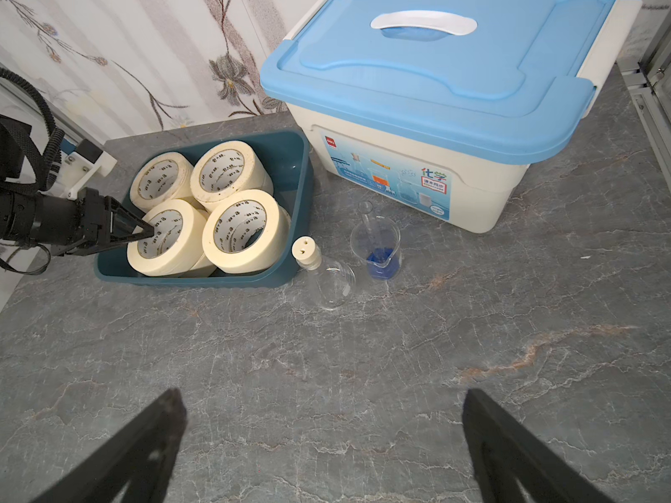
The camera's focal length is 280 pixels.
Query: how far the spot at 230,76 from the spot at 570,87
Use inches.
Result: 21.7 in
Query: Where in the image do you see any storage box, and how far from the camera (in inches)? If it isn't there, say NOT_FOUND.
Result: 195,281, 15.0 in
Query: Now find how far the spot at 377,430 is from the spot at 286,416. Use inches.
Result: 4.2 in
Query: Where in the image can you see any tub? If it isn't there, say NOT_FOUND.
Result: 434,109
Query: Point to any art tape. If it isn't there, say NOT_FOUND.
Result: 256,258
